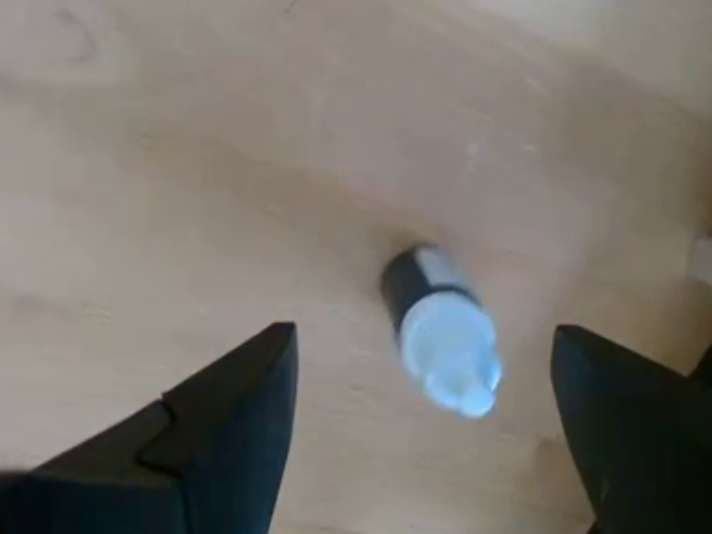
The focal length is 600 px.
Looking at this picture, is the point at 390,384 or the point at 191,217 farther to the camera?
the point at 390,384

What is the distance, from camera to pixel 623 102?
13.2 centimetres

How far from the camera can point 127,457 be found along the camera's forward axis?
0.062m

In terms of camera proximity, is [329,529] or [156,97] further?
[329,529]

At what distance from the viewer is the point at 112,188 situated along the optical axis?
0.129 m

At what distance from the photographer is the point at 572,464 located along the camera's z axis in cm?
17.4

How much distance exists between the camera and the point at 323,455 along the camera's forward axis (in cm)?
16.3

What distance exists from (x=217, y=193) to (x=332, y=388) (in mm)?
57

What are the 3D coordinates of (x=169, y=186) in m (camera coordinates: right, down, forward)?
(-0.040, -0.017, 0.130)

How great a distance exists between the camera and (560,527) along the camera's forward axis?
183 mm

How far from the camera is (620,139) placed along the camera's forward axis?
13.6 centimetres

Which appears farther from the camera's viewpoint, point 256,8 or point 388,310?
point 388,310

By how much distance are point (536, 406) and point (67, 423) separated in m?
0.121

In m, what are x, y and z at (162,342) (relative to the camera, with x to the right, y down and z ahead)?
(-0.046, 0.018, 0.145)

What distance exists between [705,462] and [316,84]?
3.79 inches

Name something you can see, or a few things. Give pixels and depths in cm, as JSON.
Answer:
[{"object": "small white-capped bottle", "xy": [438, 330], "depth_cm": 11.3}]

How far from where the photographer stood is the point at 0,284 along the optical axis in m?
0.135

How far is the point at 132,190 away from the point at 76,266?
0.022 m
